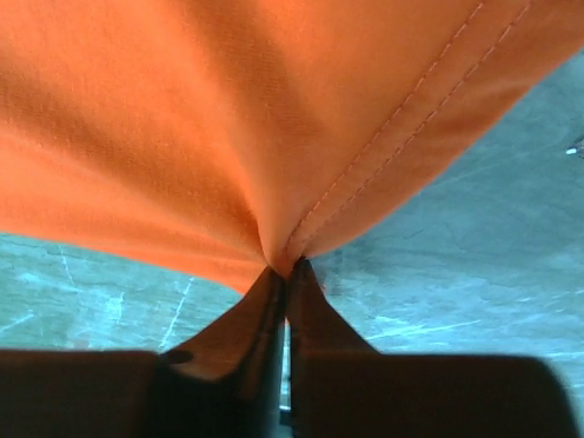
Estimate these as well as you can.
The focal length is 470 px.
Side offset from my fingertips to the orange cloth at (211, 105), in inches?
left by 0.6
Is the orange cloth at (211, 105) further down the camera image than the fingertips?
no
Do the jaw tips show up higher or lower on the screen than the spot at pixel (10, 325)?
higher
